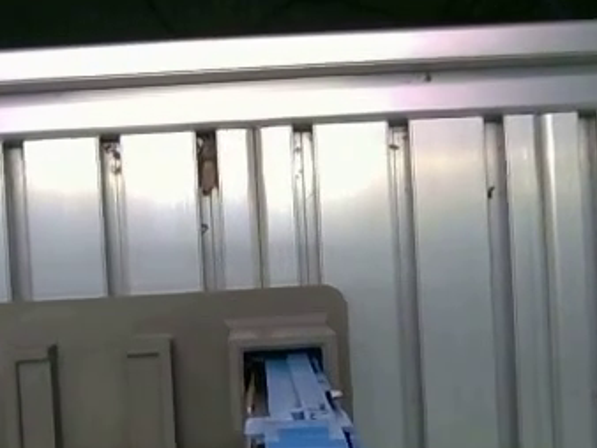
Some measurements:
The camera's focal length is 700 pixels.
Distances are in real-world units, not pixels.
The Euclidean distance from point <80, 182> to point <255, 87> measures 3.2 inches.
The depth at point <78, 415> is 10.8 inches.
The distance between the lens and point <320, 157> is 11.5 inches.
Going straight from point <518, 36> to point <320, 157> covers 3.8 inches.
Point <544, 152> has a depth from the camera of 11.7 inches.
